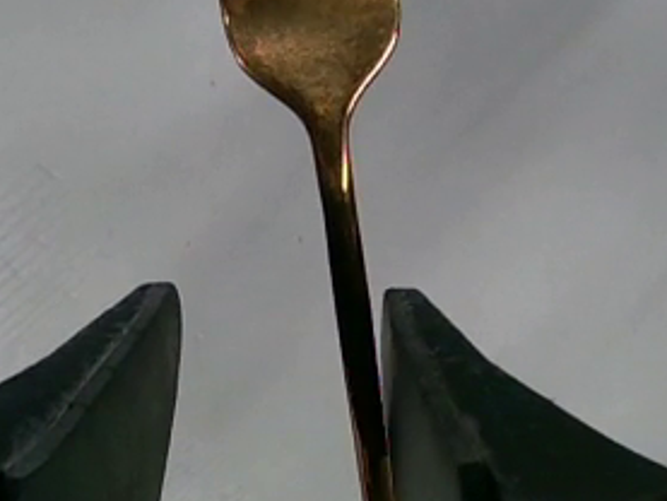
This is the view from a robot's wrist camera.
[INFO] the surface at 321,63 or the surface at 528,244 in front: the surface at 321,63
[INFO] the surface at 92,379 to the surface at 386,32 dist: 2.6 inches
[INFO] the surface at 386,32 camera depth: 5.4 inches
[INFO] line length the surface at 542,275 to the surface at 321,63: 11.0 inches
